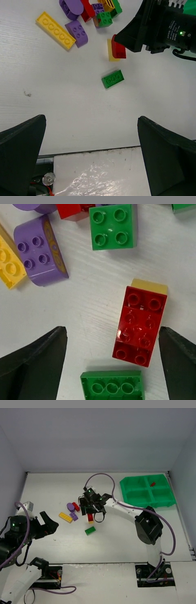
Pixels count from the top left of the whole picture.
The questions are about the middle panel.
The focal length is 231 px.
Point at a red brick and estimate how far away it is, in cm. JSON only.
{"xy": [139, 327], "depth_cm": 18.2}
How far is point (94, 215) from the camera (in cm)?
16.6
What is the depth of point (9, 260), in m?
0.227
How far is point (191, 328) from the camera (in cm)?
21.0
